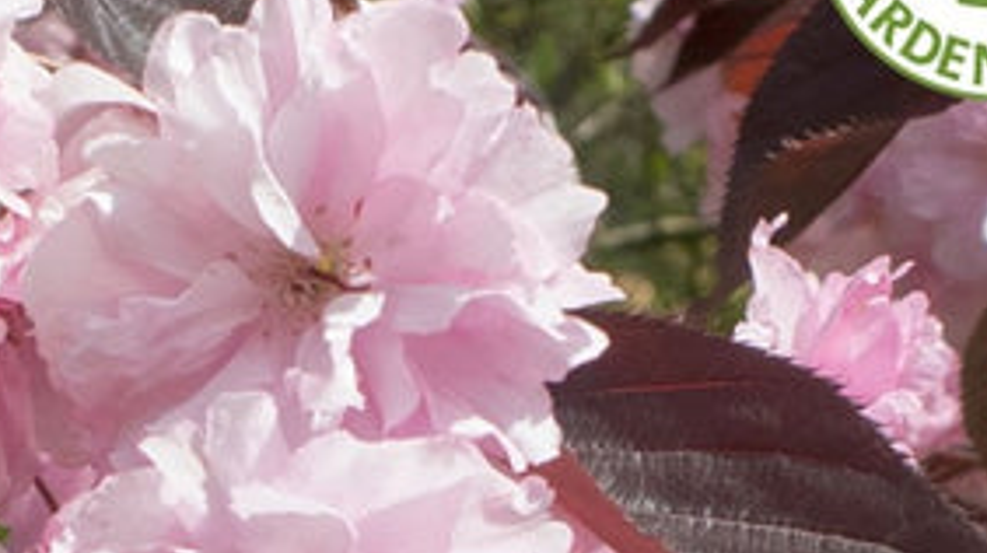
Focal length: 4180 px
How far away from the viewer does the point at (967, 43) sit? About 546mm.
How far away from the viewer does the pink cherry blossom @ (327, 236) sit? About 370mm.
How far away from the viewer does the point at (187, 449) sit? About 356mm.
